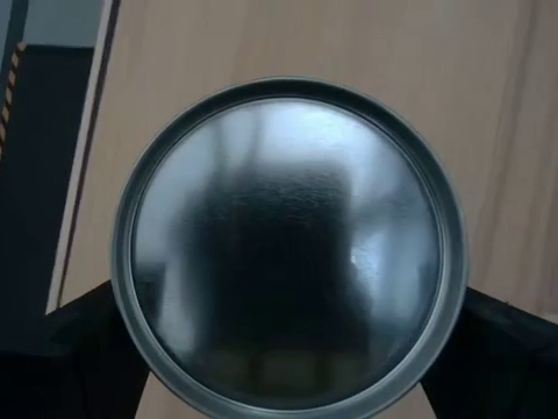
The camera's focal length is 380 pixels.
**In this picture, how far from the camera is the spot at pixel 491,23 (mm)?**
213

**In this picture, how far from the camera is the spot at pixel 293,257 (mm)?**
72

**In this picture, how far from the camera is the spot at pixel 557,182 (mm)?**
204

**In this picture, how far from the camera is the spot at pixel 435,255 (mm)?**
72

**In this picture, how far from the camera is the spot at pixel 386,298 (mm)?**
70

**In this picture, how far from the camera is the spot at pixel 98,244 (mm)?**
192

